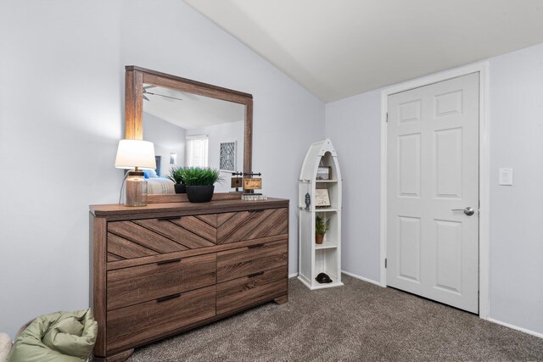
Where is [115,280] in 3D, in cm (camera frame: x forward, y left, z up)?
(163, 94, -60)

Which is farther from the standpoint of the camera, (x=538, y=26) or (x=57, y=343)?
(x=538, y=26)

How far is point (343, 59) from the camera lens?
2641 millimetres

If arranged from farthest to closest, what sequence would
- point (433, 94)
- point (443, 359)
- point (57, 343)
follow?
point (433, 94) > point (443, 359) > point (57, 343)

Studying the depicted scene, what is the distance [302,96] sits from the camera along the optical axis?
327 cm

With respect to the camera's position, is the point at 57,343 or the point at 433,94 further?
the point at 433,94

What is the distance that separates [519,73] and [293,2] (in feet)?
5.96

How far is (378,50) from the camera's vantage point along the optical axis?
94.7 inches

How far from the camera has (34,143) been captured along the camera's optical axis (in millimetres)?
1773

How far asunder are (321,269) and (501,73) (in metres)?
2.50

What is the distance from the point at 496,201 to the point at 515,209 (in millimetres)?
127

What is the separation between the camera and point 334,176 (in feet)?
10.1

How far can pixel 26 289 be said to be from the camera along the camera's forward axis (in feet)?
5.80

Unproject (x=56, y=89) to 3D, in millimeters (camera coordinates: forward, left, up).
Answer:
(1847, 1469, 626)

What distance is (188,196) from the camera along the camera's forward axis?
2.16m

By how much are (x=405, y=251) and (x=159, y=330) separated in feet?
7.63

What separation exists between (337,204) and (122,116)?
222 centimetres

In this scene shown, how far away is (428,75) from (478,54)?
0.42 m

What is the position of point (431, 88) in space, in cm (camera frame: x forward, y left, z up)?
(254, -150, 87)

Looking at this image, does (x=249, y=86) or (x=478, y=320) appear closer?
(x=478, y=320)

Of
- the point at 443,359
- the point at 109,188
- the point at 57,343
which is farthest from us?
the point at 109,188

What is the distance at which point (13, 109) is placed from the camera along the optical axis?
1709 millimetres

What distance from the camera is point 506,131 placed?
2.12 m
